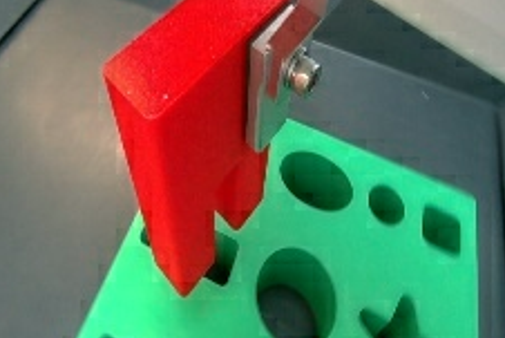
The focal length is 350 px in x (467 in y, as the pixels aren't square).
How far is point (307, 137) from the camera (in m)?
0.288
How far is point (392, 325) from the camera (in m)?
0.249
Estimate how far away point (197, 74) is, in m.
0.106
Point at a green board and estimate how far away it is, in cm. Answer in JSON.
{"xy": [380, 256], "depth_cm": 24.2}
